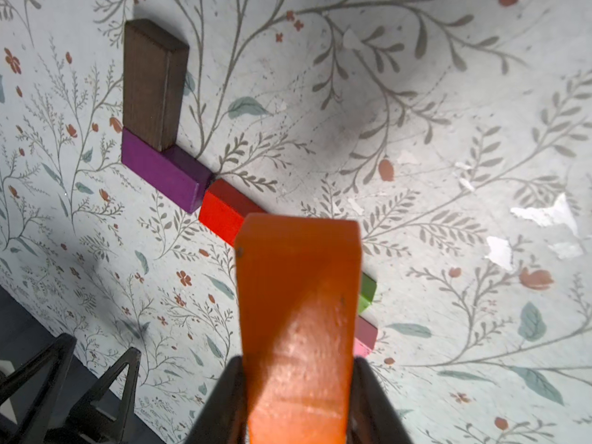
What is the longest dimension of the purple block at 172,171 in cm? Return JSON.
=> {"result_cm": 6.6}
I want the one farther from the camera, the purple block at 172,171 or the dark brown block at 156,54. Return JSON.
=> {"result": "purple block"}
